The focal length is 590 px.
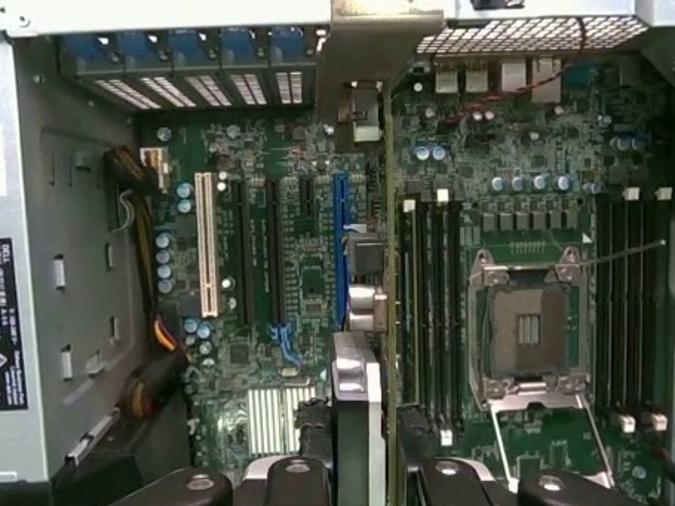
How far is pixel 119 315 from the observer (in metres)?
0.31

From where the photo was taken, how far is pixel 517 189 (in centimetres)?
35.9

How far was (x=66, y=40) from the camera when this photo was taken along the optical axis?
228 millimetres

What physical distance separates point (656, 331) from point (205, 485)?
358 millimetres

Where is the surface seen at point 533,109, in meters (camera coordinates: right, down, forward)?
(0.120, -0.089, 0.359)

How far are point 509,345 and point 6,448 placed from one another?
28.0cm

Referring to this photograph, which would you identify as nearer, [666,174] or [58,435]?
[58,435]

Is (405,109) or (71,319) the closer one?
(71,319)

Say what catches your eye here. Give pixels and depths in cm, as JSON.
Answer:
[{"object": "gpu", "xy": [359, 396], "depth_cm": 13.4}]

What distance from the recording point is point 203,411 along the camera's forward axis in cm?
36.3

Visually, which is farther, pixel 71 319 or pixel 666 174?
pixel 666 174

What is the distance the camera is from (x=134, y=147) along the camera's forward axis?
34.2cm

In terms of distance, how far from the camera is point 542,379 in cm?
37.2

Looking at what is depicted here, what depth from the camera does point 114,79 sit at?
253mm

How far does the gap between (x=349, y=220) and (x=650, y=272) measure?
19.4 cm

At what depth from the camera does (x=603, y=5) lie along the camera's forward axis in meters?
0.21

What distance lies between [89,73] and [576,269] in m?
0.30

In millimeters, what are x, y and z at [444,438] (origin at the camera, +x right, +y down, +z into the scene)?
(66, 116, 366)
